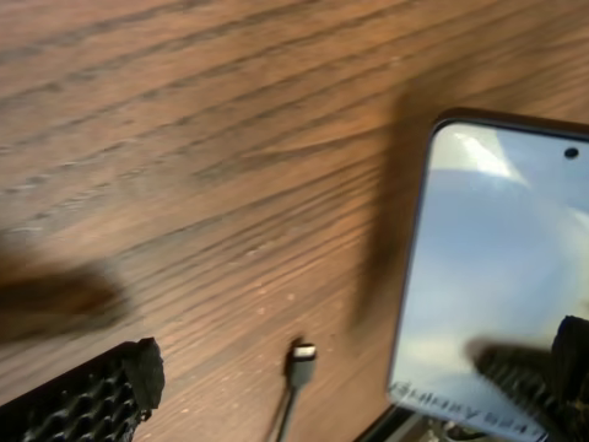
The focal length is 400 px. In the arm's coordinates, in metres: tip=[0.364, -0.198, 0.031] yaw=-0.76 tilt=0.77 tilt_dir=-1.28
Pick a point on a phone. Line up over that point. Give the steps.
Phone: pixel (567, 208)
Where the gripper would land: (244, 255)
Error right in the image ≈ 0.079 m
Error up in the image ≈ 0.011 m
Image right, in the arm's axes = (cos(yaw), sin(yaw)) = (cos(-0.76), sin(-0.76)) = (0.725, -0.689)
Image up, in the arm's axes = (-sin(yaw), cos(yaw)) = (0.689, 0.725)
Move = error right * image right + error up * image up = 0.079 * (0.725, -0.689) + 0.011 * (0.689, 0.725) = (0.065, -0.046) m
Goal = tip + move = (0.364, -0.198) + (0.065, -0.046) = (0.429, -0.244) m
Distance to move = sqrt(0.065^2 + (-0.046)^2) = 0.080 m
Lined up already (within 0.02 m)? 0.080 >= 0.02, so no
